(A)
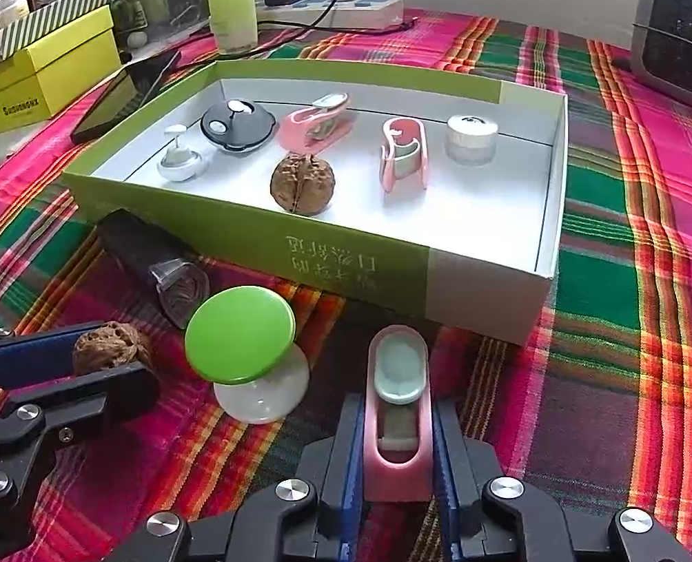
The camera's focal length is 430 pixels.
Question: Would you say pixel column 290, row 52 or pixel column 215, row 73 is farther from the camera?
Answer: pixel column 290, row 52

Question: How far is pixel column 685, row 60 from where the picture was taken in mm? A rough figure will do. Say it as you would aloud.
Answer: two hundred fifty-five millimetres

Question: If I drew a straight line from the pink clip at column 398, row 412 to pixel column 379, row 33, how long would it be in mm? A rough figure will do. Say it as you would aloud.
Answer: four hundred fifteen millimetres

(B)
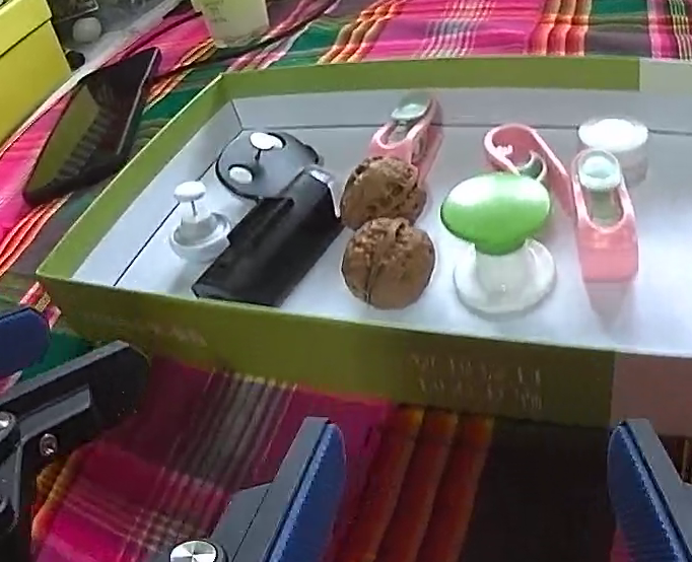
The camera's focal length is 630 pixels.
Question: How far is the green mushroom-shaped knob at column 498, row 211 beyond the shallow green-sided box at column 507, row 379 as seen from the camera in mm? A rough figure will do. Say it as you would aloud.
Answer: twenty-eight millimetres

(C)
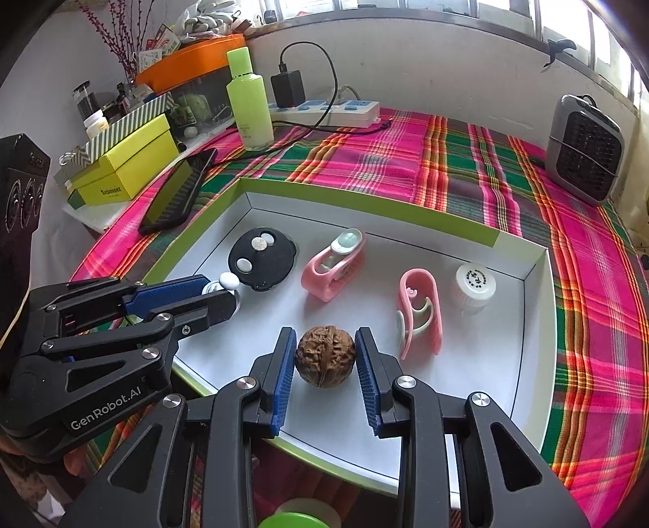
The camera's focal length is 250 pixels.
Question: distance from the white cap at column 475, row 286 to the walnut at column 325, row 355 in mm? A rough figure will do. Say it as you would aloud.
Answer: ninety millimetres

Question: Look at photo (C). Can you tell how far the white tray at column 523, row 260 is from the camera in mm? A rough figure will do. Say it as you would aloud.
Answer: one hundred twenty-four millimetres

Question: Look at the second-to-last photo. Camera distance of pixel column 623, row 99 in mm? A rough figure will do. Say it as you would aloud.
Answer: two hundred twenty-seven millimetres

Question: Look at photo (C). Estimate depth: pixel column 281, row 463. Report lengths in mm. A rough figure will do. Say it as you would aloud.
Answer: ninety-nine millimetres

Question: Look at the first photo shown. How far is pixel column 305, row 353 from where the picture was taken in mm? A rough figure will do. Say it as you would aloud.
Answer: one hundred forty-seven millimetres

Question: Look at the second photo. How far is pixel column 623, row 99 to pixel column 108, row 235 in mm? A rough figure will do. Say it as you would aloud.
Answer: two hundred twenty-one millimetres

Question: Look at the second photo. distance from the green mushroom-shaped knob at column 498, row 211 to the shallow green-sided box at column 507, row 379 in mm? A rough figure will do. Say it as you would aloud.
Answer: fifty-three millimetres

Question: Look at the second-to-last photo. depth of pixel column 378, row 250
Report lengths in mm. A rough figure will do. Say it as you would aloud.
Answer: one hundred ninety-two millimetres

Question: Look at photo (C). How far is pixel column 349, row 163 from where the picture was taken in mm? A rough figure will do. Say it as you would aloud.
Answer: two hundred fifty millimetres

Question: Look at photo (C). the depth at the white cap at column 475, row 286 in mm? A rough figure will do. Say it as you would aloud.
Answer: one hundred twenty-one millimetres

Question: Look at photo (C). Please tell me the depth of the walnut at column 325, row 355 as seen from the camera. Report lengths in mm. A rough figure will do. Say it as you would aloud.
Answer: one hundred seven millimetres

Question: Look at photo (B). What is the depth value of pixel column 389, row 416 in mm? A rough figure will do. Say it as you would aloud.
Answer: one hundred seventy-seven millimetres

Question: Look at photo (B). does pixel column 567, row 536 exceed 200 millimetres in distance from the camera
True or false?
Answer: false

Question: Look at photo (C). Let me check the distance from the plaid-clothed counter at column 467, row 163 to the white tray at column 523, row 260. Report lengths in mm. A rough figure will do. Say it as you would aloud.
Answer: one hundred seventy-one millimetres

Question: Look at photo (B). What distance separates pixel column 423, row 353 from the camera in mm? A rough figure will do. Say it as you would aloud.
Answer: one hundred fifty-four millimetres

